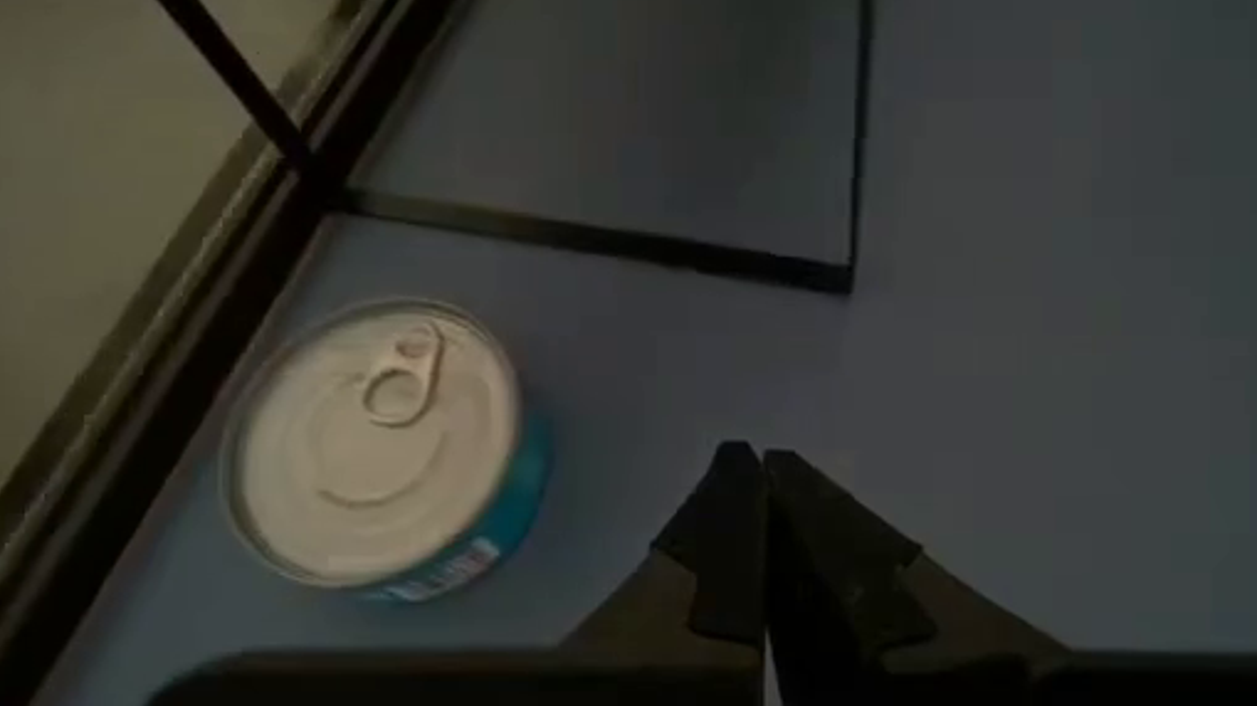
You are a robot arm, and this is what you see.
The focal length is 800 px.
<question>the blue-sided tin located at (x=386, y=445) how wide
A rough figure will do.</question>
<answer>9 cm</answer>
